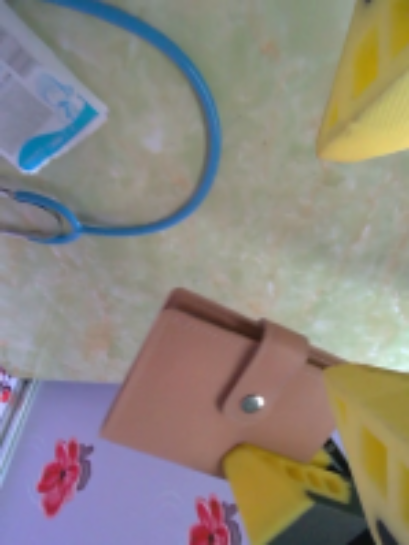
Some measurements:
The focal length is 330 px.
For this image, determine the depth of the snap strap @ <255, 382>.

14.2 cm.

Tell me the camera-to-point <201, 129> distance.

25.9 cm.

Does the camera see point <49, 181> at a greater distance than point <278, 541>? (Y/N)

Y.

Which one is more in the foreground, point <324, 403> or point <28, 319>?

Point <324, 403>.

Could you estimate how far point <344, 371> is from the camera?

8.9 cm.

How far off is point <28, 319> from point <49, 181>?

25.3 cm.

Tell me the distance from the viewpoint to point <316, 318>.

44.1 cm.

